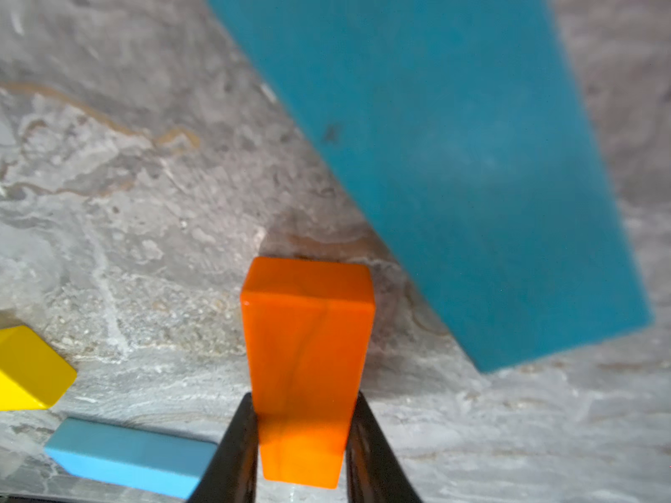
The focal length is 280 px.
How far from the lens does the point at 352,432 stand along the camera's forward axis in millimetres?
82

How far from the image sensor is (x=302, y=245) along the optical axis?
6.8 cm

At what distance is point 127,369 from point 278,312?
0.089 metres

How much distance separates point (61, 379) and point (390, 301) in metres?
0.132

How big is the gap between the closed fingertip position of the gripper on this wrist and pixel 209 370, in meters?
0.037

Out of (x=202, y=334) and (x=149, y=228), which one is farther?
(x=202, y=334)

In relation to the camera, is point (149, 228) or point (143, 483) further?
point (143, 483)

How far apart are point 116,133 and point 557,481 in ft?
0.576

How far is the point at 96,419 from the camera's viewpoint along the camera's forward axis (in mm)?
132

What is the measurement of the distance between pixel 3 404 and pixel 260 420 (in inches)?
4.42

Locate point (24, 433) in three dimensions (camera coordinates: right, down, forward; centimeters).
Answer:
(-19.2, 10.5, 15.3)

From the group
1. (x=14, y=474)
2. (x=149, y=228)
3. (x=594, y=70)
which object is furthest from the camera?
(x=14, y=474)

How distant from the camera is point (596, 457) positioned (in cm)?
10.4

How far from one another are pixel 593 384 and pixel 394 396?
5.3 centimetres

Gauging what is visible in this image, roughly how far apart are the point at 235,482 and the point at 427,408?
0.065m

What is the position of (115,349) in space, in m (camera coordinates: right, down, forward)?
(-0.083, 0.034, 0.097)

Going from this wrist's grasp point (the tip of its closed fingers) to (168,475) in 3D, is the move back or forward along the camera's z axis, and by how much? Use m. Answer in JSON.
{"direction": "forward", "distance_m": 0.026}

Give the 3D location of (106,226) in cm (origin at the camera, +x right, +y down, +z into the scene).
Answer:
(-6.2, -0.6, 6.9)

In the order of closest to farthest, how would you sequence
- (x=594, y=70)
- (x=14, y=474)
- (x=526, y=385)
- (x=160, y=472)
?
1. (x=594, y=70)
2. (x=526, y=385)
3. (x=160, y=472)
4. (x=14, y=474)

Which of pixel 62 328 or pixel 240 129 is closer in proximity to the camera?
pixel 240 129

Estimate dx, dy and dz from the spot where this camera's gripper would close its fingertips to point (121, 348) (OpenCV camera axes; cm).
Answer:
(-7.0, -1.6, 0.2)

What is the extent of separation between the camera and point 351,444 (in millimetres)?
85

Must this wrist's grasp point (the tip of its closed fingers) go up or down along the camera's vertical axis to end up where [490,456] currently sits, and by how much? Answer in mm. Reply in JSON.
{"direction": "down", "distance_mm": 20}

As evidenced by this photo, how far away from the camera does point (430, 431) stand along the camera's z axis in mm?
106

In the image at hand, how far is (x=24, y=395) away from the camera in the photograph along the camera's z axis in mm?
92

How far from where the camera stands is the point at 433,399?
0.316 ft

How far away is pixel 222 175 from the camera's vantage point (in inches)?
2.35
